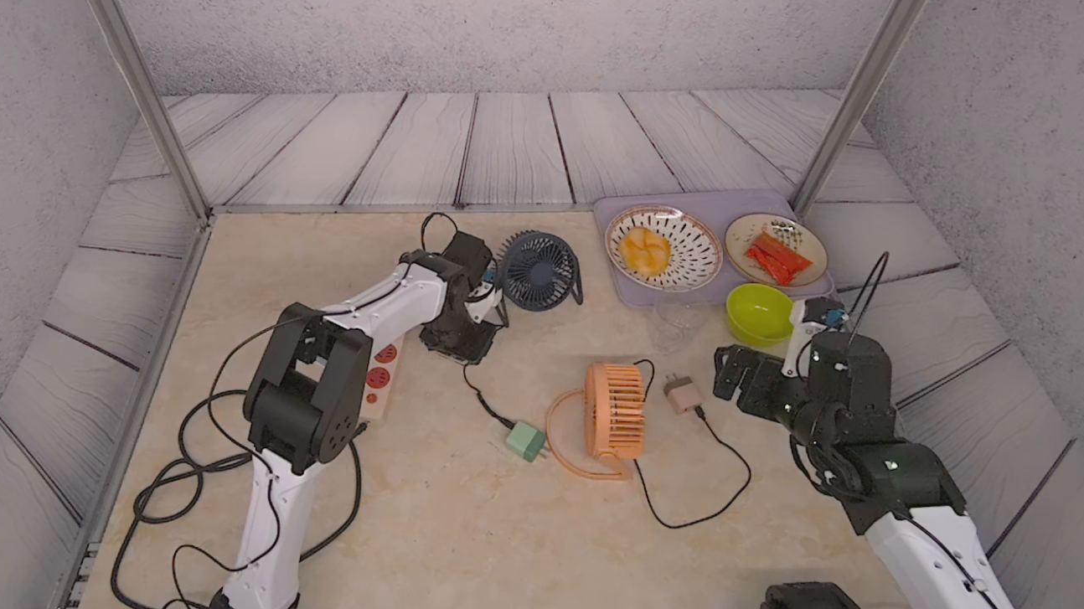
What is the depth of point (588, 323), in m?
1.064
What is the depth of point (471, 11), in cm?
97.3
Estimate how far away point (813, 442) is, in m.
0.603
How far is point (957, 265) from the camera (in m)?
0.879
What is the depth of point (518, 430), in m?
0.916
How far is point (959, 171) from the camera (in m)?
0.870
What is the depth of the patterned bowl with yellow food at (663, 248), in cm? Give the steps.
Actual size: about 21.0 cm
Endpoints: (604, 248), (722, 248)
Size in the image = 722 - 604 = 118 px
Focal length: about 630 px
Depth = focal length * actual size / size in the image = 630 * 21.0 / 118 = 112.1 cm
